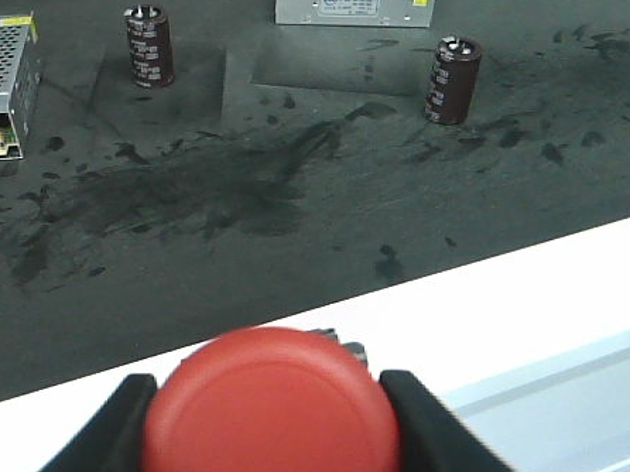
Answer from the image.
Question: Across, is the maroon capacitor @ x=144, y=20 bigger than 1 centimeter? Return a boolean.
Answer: True

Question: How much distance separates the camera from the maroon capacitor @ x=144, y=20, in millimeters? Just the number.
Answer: 482

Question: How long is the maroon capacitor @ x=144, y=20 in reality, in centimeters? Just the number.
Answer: 5.7

